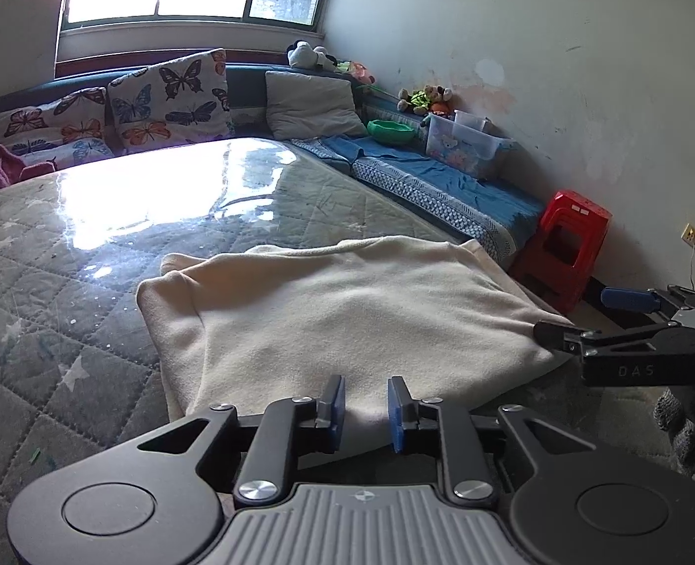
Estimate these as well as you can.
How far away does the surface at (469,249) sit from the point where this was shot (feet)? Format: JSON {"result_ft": 1.1}
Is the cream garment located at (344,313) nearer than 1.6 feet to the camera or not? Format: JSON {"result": true}
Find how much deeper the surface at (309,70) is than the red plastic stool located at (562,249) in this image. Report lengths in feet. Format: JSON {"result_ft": 1.6}
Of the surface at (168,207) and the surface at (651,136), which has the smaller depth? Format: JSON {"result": "surface at (168,207)"}
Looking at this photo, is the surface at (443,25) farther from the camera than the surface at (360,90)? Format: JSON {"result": false}
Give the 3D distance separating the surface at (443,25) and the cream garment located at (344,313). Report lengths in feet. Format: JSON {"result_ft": 7.8}
